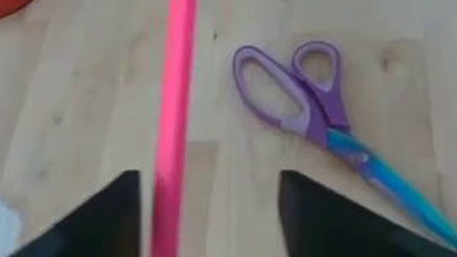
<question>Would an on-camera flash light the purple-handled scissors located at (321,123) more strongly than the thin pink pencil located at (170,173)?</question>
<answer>no</answer>
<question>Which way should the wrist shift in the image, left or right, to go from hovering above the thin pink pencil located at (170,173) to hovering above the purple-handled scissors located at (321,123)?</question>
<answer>right</answer>
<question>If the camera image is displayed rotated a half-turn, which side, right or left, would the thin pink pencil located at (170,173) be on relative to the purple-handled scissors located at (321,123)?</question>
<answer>right</answer>
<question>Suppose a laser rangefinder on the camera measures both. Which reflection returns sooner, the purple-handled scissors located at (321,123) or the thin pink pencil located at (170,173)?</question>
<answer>the thin pink pencil</answer>
